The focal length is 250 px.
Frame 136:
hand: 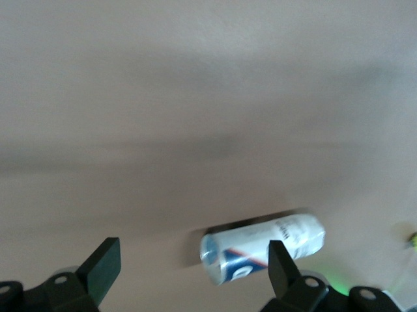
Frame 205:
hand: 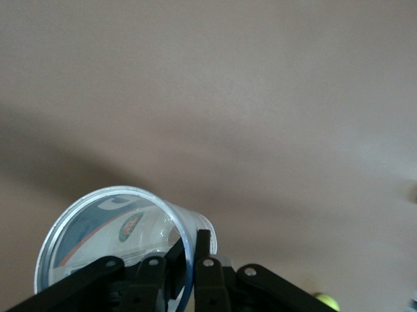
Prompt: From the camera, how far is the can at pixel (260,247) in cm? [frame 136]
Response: I'd say 38.4 cm.

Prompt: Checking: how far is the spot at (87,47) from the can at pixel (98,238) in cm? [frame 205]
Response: Close to 24.2 cm.

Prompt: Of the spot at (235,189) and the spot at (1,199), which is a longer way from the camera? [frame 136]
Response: The spot at (235,189) is the farther one.

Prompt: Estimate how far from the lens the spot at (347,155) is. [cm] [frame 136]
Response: It's 49.3 cm away.

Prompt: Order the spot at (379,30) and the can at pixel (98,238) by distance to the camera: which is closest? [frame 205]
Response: That would be the can at pixel (98,238).

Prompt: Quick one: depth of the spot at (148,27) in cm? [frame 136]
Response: Somewhere near 26.4 cm.

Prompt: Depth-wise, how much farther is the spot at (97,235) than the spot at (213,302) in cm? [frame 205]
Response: Approximately 8.3 cm.

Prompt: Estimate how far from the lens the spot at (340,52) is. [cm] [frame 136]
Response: That's 38.6 cm.

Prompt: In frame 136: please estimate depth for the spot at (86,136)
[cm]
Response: The spot at (86,136) sits about 27.9 cm away.

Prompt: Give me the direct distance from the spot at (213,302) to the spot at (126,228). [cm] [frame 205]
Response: About 11.7 cm.

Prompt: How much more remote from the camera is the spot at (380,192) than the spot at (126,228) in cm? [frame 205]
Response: 46.9 cm farther.

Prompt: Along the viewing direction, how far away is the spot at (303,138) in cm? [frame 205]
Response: Its depth is about 48.9 cm.

